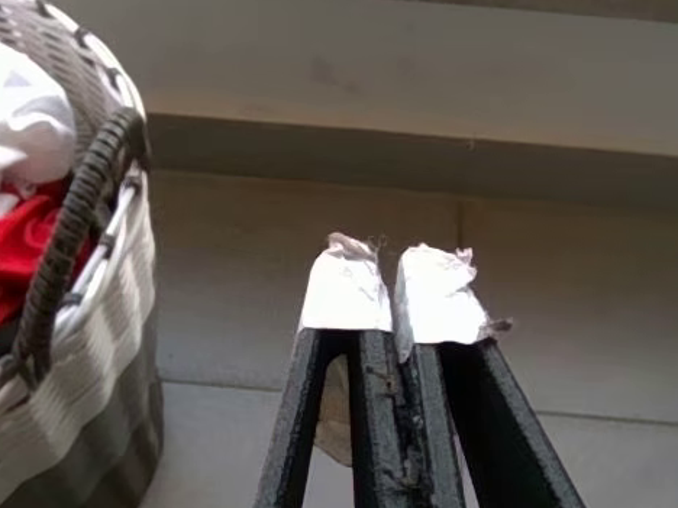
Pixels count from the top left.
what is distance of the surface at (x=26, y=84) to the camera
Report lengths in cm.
50.7 centimetres

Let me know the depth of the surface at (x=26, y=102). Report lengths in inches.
19.8 inches

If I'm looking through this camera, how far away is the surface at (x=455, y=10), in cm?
75.7 centimetres

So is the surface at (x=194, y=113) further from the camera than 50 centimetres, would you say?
yes

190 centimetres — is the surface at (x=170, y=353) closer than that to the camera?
yes

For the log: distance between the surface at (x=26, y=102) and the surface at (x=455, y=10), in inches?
14.8 inches

